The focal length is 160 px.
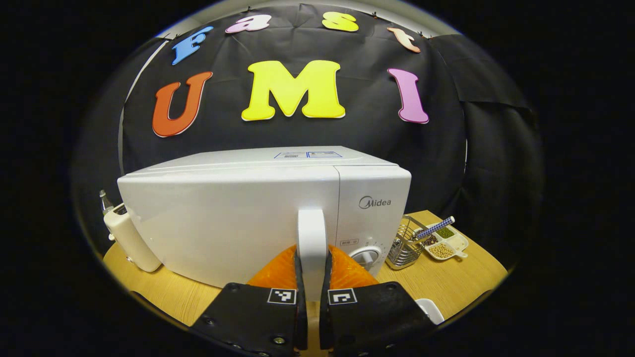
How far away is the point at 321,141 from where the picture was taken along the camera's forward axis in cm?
47.7

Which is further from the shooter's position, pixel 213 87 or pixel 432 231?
pixel 213 87

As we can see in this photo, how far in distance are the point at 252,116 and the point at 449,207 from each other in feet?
3.00

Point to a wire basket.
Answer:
[403, 245]

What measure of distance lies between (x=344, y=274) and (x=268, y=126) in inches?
18.69

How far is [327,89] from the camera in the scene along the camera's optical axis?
0.44 metres

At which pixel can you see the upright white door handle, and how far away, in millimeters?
[311,230], 103 millimeters

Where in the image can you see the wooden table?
(461,277)

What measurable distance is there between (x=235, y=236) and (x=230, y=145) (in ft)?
1.36

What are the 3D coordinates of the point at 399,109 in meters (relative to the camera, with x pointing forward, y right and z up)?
(0.470, 0.307, 0.296)

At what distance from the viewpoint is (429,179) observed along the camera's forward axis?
0.54 metres

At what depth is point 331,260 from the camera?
10.1cm

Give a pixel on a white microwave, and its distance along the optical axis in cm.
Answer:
(238, 213), 11.2 cm

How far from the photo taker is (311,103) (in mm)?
447

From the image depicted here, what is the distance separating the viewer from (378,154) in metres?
0.50

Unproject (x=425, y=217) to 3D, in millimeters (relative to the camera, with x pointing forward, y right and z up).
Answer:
(418, 358, -138)

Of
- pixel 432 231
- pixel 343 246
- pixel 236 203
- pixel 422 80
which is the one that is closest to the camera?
pixel 236 203

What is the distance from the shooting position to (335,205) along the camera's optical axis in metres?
0.12

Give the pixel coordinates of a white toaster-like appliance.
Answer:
(130, 240)

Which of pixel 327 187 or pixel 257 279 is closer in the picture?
pixel 257 279

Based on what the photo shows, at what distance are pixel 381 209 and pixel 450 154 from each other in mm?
653

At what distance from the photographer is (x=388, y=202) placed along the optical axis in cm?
12.5

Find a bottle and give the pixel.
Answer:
(104, 199)
